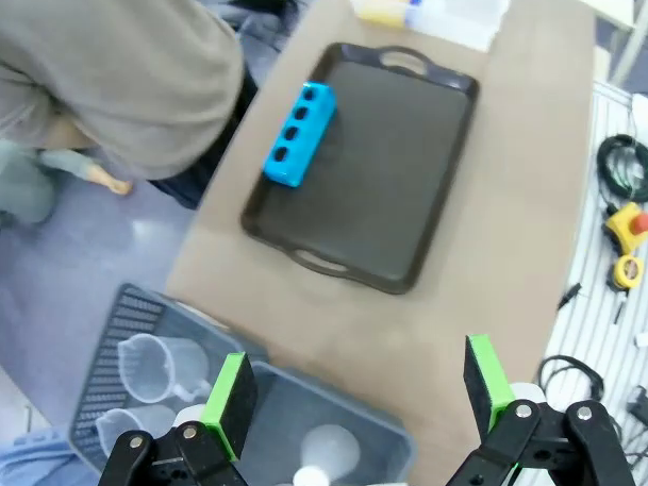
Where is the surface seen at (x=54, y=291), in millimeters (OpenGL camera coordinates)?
(-1515, -272, -1799)

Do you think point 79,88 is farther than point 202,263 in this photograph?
No

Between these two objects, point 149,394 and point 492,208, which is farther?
point 492,208

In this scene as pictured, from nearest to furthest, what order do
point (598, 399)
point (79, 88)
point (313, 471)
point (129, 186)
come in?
point (313, 471) < point (79, 88) < point (598, 399) < point (129, 186)

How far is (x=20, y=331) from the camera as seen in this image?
1797mm

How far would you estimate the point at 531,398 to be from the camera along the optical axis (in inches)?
3.73

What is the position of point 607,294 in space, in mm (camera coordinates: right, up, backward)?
(548, -98, -604)

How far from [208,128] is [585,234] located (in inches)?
30.04

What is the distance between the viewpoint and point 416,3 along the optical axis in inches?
25.64

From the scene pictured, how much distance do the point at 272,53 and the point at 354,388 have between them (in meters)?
1.771

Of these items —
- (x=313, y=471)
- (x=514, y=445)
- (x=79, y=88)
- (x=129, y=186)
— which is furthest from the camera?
(x=129, y=186)

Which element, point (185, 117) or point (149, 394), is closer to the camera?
point (149, 394)

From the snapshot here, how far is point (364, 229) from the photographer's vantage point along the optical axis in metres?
0.582

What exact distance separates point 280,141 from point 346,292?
0.250 metres

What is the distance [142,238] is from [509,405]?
1.904 m

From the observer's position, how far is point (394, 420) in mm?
486

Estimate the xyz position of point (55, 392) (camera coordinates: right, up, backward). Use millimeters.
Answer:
(-1470, -818, -1645)

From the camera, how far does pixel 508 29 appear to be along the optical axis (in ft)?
2.048

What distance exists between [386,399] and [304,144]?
403mm

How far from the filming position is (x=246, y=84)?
786 mm

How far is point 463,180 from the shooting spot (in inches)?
22.66

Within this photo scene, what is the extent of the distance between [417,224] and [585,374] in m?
0.441

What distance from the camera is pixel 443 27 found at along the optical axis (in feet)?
1.989
